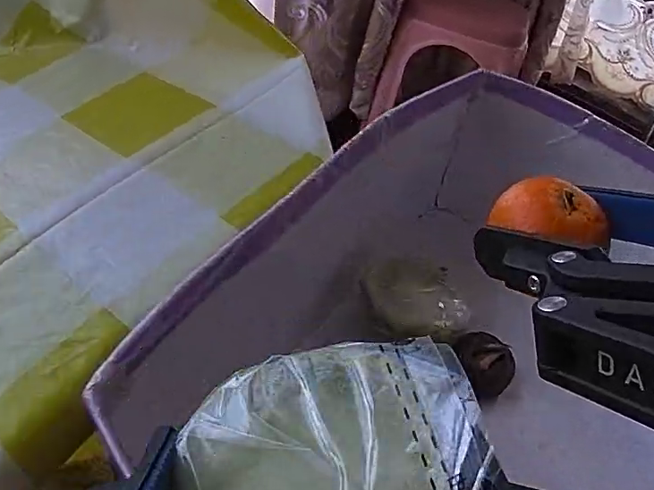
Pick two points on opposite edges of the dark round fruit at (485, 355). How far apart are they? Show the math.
True size ≈ 3.8 cm
Opposite edges: (473, 331), (502, 391)
Apparent size = sqrt((502 - 473)^2 + (391 - 331)^2) = 67 px
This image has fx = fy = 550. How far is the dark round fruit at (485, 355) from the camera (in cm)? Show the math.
Distance = focal length * true size / apparent size = 550 * 3.8 / 67 = 31.2 cm
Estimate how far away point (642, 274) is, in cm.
11.8
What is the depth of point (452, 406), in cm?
10.4
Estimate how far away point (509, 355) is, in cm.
29.4
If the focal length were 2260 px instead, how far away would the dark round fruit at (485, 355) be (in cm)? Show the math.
Distance = focal length * true size / apparent size = 2260 * 3.8 / 67 = 128.2 cm
